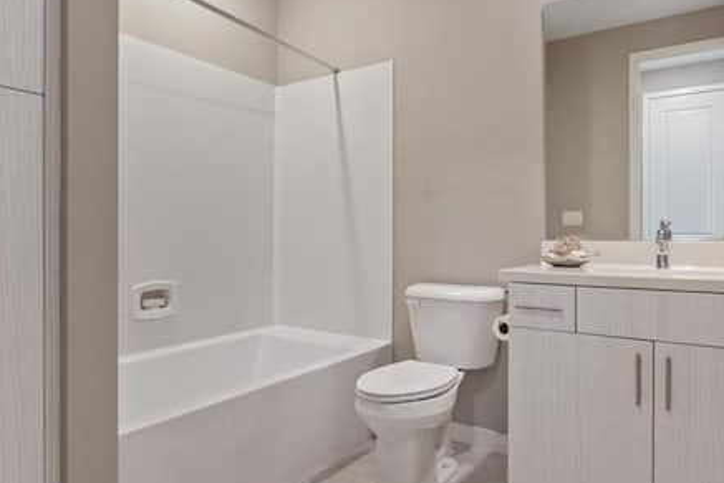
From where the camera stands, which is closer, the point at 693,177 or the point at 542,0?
the point at 693,177

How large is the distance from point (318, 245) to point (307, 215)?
0.63 ft

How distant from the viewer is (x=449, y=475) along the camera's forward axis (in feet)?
6.83

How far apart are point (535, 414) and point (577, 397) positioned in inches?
6.1

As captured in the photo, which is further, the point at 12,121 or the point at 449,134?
the point at 449,134

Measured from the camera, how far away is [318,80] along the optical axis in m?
2.92

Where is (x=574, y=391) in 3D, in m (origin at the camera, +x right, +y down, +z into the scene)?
(0.68, 0.48, 1.55)

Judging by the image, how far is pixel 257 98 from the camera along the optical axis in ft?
9.80

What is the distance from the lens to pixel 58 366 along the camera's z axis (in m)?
1.32

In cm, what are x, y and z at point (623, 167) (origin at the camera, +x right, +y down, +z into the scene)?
(108, -30, 201)

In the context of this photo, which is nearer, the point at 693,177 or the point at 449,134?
the point at 693,177

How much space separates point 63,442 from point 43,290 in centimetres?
38

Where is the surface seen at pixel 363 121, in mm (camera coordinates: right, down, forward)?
(19, -637, 2728)

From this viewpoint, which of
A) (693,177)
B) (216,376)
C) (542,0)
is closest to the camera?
(693,177)

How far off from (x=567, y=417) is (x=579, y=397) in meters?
0.08

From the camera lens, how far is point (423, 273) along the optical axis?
2.52 m

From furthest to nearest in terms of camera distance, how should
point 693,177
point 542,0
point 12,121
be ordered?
point 542,0
point 693,177
point 12,121

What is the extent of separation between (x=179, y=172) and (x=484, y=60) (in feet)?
5.12

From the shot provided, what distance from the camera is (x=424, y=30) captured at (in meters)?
2.52

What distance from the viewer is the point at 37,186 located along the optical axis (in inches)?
51.3

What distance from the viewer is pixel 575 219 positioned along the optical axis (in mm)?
2093

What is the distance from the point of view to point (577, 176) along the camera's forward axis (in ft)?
6.90

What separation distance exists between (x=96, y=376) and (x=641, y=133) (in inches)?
81.3
